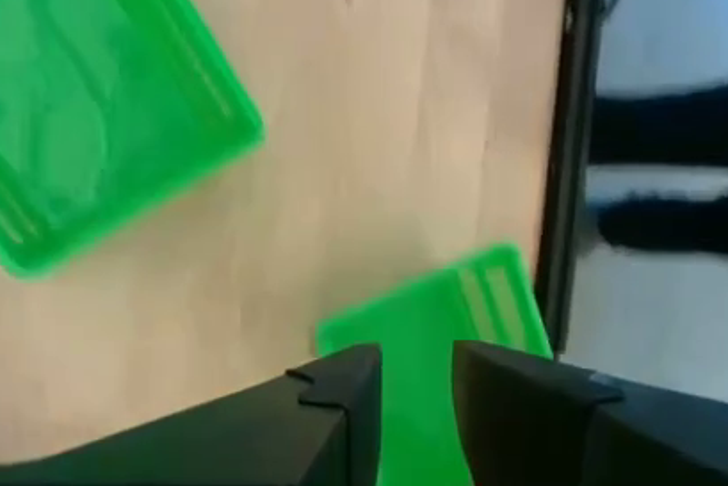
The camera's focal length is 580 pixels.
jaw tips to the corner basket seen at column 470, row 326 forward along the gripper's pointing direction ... 8 in.
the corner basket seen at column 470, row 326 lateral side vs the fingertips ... Right.
